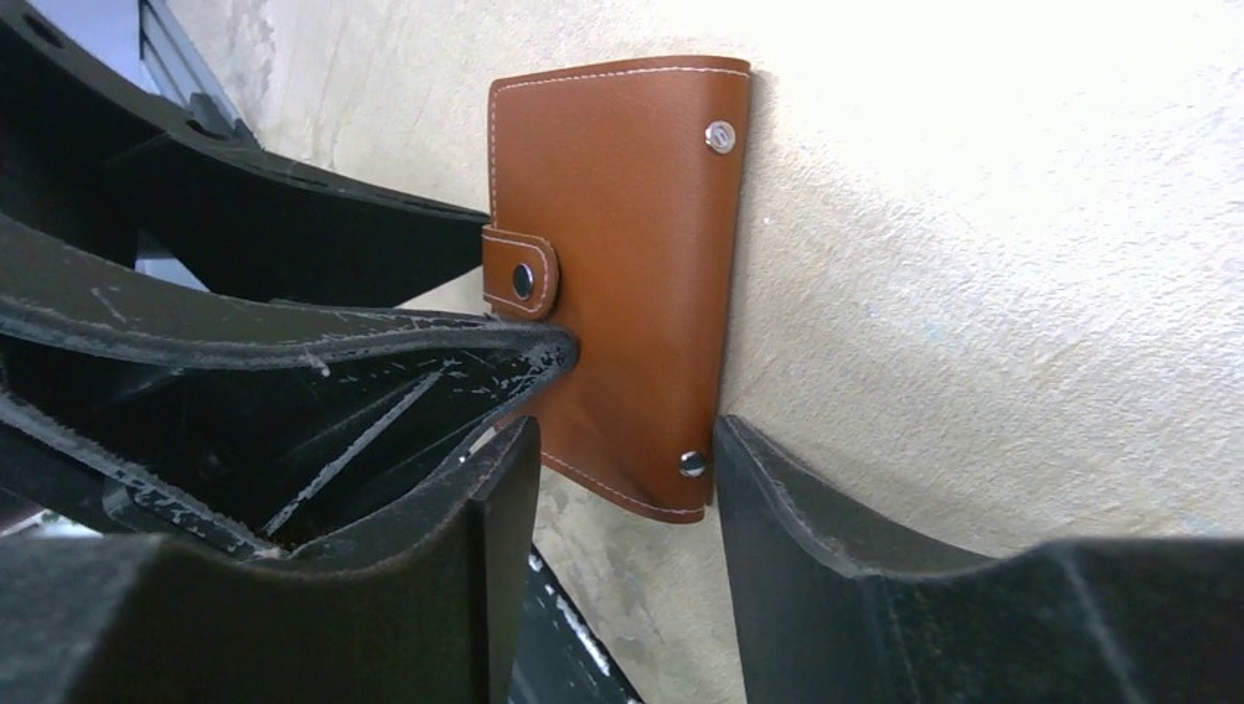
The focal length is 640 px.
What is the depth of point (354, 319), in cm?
12.8
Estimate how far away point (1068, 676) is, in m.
0.034
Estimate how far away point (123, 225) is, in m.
0.150
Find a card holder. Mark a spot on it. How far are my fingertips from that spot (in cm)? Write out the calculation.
Where the fingertips would meet: at (627, 428), depth ≈ 15.0 cm
Card holder: at (615, 135), depth ≈ 14.4 cm
Ahead = object depth - fingertip depth = 14.4 - 15.0 = -0.6 cm
Right of the fingertips ≈ -0.3 cm
Down from the fingertips ≈ -6.7 cm
Straight-line distance = √(ahead² + right² + down²) = √((-0.6)² + (-0.3)² + (-6.7)²) = 6.7 cm
